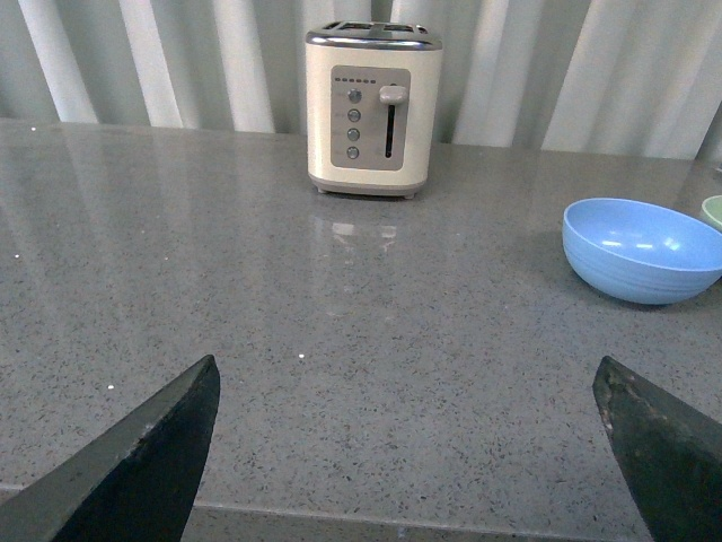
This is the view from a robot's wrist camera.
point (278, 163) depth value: 26.9 inches
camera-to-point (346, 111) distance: 19.4 inches
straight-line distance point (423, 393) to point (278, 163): 19.4 inches
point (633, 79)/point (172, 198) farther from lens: Point (633, 79)
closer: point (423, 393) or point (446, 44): Point (423, 393)
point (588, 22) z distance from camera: 26.1 inches
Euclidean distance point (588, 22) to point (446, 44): 8.2 inches
